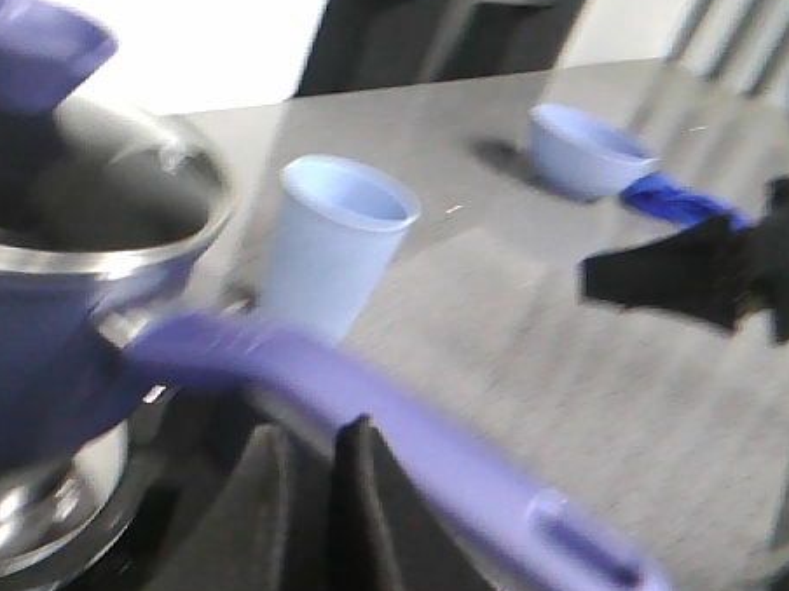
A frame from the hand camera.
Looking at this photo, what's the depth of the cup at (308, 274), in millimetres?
486 millimetres
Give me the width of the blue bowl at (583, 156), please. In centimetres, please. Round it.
11 centimetres
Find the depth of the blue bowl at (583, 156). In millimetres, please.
873 millimetres
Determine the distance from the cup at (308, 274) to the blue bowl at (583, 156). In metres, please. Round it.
0.49 metres
